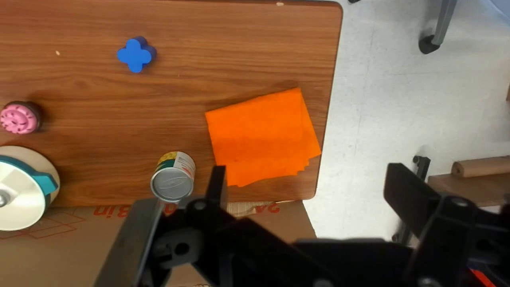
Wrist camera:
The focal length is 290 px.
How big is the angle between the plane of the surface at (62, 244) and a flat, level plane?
90°

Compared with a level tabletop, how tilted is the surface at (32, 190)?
4°

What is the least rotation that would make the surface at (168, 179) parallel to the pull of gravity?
87°

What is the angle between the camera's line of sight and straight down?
25°

